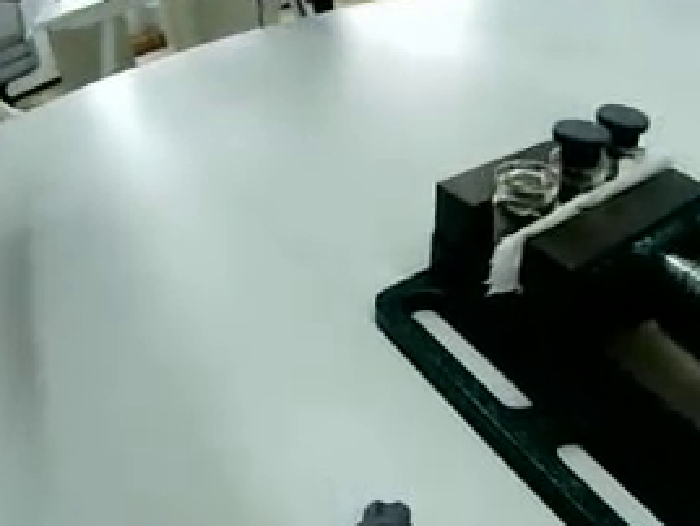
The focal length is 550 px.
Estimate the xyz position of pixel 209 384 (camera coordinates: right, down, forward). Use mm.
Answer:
(-47, 40, 176)

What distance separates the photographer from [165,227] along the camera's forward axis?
0.262 m

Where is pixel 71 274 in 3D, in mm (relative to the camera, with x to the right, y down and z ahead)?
(-133, 5, 240)

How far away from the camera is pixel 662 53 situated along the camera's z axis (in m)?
0.424

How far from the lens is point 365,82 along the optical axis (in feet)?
1.315

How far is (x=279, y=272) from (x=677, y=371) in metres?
0.151

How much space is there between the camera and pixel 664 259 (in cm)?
14.8

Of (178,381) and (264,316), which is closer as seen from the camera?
(178,381)

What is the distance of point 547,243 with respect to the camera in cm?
14.5

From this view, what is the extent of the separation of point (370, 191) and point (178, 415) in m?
0.144

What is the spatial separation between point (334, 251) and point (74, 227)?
154mm

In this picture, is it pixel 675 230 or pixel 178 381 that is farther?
pixel 178 381

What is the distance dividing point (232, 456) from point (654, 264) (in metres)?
0.138

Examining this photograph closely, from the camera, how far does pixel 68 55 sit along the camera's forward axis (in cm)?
213.9

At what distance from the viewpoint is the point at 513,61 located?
414 millimetres

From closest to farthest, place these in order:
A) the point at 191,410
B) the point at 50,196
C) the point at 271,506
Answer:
the point at 271,506 < the point at 191,410 < the point at 50,196

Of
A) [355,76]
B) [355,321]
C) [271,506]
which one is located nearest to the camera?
[271,506]

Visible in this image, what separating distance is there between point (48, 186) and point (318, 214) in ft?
0.681

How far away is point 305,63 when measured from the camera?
46.2 centimetres

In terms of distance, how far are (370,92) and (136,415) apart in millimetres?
286

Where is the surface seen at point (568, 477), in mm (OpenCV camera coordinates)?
(57, 56, 129)

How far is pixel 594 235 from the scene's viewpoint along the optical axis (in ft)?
0.478

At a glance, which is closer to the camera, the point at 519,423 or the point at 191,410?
the point at 519,423
